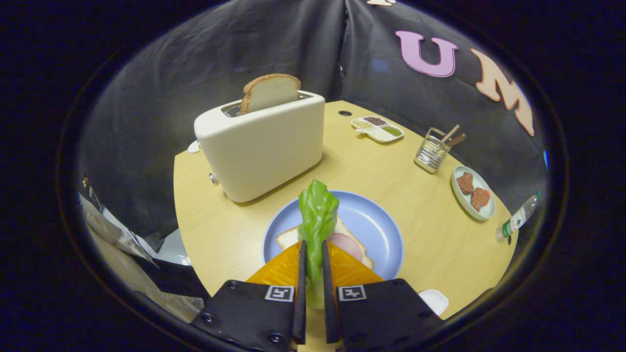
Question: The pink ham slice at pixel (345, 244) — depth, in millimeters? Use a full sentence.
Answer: The distance from the camera to the pink ham slice at pixel (345, 244) is 206 mm.

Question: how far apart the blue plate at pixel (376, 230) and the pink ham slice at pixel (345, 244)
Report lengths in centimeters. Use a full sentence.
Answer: The distance from the blue plate at pixel (376, 230) to the pink ham slice at pixel (345, 244) is 6.6 cm.

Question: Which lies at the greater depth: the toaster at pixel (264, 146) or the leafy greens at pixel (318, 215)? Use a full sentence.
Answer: Ranking the toaster at pixel (264, 146) and the leafy greens at pixel (318, 215) by depth, the farther comes out as the toaster.

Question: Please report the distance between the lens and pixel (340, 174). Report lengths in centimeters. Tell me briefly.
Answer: The distance between the lens and pixel (340, 174) is 34.5 cm.

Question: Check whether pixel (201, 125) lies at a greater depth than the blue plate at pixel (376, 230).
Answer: no

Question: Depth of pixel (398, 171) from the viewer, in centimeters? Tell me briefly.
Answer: The range from the camera to pixel (398, 171) is 36.1 cm.

